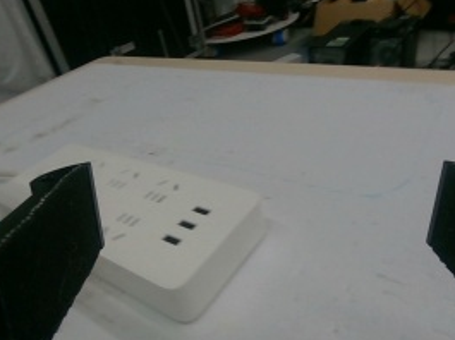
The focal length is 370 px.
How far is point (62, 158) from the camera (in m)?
0.327
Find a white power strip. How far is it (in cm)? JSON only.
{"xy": [182, 222], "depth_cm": 22.7}
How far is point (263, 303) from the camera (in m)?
0.207
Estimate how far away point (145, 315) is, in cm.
21.4
